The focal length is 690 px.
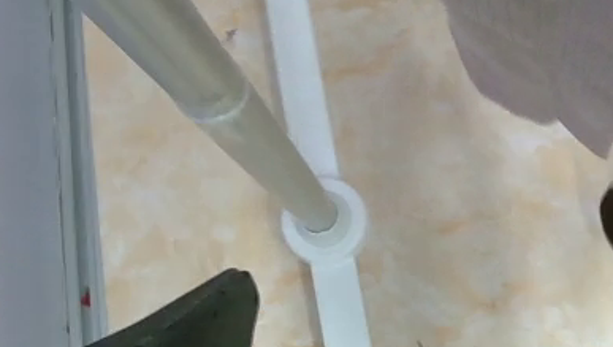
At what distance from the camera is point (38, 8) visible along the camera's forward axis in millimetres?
583

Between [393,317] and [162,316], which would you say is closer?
[162,316]

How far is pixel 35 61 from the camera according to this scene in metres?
0.57

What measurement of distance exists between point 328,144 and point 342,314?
0.12 metres

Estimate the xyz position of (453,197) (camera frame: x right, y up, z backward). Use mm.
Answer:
(102, -16, -462)

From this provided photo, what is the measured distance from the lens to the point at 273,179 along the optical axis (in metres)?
0.30

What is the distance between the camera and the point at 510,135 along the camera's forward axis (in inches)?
18.16

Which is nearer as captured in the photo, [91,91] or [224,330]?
[224,330]

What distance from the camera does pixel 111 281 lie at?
1.658 feet

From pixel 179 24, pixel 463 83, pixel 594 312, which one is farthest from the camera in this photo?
pixel 463 83

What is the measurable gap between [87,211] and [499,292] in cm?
29.8

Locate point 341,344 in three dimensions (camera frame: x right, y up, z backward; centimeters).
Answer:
(2.3, -11.0, -44.0)

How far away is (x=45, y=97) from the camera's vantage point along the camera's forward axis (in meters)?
0.57

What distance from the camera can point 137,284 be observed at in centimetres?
50.0

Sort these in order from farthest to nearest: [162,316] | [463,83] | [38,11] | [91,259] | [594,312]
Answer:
[38,11], [91,259], [463,83], [594,312], [162,316]

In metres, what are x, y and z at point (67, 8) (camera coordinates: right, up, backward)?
(-0.182, 0.128, -0.579)

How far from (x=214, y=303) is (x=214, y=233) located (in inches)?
14.55

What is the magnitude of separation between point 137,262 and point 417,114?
0.22m

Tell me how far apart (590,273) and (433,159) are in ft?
0.43

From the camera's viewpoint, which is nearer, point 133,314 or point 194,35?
point 194,35

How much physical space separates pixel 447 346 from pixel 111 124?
0.945ft

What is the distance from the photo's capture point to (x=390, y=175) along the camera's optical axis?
1.559 ft

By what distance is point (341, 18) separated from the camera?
0.51 meters
